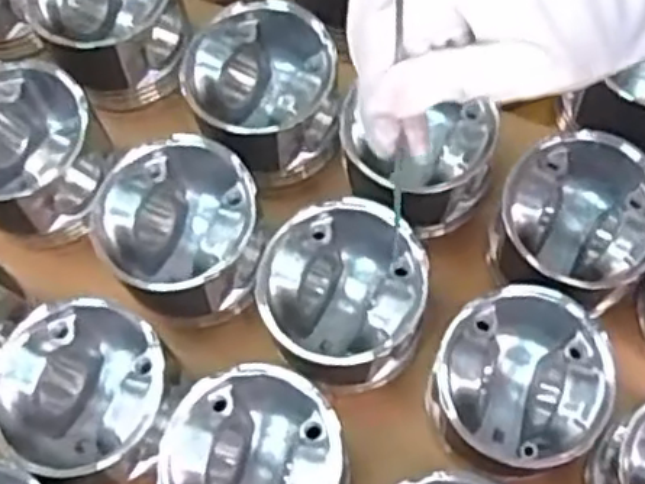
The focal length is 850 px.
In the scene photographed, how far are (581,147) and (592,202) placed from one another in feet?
0.14

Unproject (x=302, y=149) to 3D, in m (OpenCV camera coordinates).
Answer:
(-0.012, -0.059, 0.541)

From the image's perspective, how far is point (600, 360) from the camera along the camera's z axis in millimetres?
439

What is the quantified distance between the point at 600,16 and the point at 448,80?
6.1cm

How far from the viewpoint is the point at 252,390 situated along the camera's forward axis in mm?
470

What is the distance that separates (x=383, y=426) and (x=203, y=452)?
119 millimetres

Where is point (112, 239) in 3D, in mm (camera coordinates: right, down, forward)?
(-122, -1, 501)

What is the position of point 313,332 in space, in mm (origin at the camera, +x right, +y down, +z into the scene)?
(-5, 53, 495)

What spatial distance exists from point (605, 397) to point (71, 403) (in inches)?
11.48

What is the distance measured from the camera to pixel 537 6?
309 millimetres

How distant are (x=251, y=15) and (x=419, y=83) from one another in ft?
0.82

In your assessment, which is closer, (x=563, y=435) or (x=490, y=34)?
(x=490, y=34)

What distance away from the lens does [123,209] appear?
494 millimetres

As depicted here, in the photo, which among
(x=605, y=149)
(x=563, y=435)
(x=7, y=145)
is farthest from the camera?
(x=7, y=145)

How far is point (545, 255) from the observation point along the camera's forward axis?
522mm

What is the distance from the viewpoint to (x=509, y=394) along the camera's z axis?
0.48m

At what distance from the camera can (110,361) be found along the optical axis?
0.50 meters

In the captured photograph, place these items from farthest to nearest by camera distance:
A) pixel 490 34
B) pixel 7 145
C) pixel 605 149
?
pixel 7 145 > pixel 605 149 > pixel 490 34

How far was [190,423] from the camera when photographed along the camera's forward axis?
440mm

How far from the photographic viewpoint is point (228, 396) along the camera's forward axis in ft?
1.49

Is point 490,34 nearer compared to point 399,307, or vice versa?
point 490,34

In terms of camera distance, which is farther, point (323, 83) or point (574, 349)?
point (323, 83)

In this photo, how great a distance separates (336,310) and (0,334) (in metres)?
0.19
